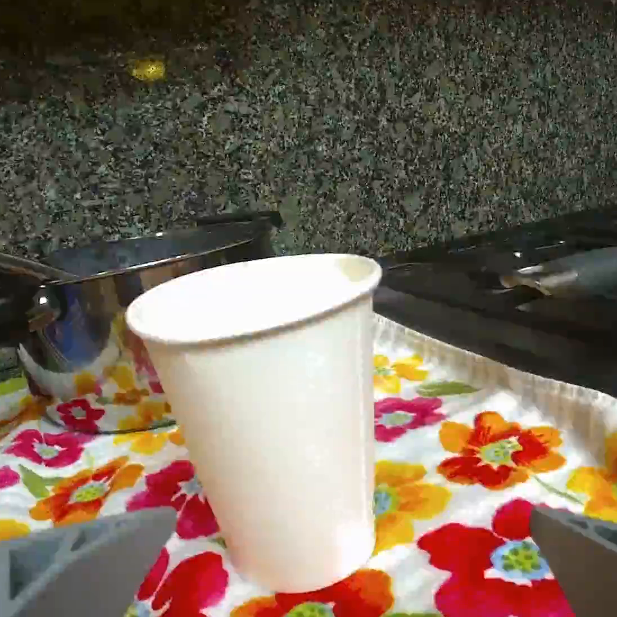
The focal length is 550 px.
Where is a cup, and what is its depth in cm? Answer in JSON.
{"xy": [258, 348], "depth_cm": 14.7}
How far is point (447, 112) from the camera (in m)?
0.691
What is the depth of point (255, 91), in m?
0.572
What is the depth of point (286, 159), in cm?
60.7
